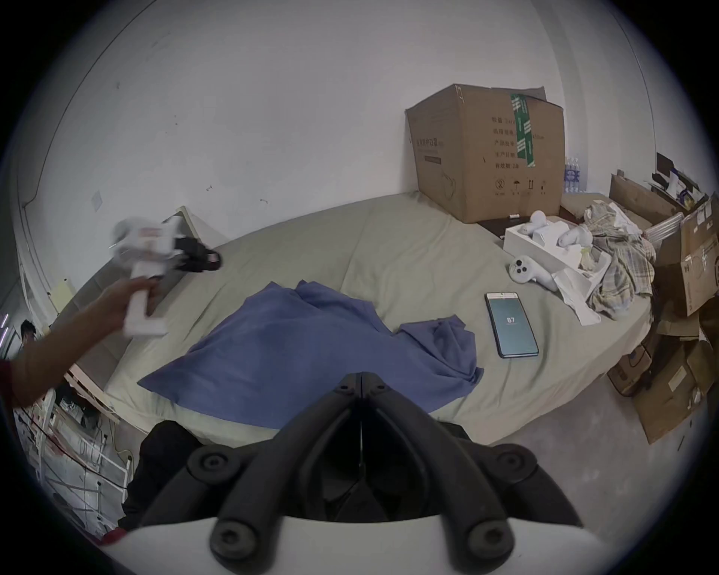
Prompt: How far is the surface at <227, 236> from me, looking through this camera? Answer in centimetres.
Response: 123.6 centimetres

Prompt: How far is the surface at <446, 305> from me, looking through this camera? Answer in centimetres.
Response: 40.1 centimetres

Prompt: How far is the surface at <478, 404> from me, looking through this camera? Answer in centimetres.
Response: 23.9 centimetres

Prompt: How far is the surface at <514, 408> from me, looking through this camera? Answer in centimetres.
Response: 21.4 centimetres

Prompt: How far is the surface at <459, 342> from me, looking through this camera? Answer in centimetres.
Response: 30.9 centimetres

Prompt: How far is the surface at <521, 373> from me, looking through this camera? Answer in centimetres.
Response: 24.9 centimetres

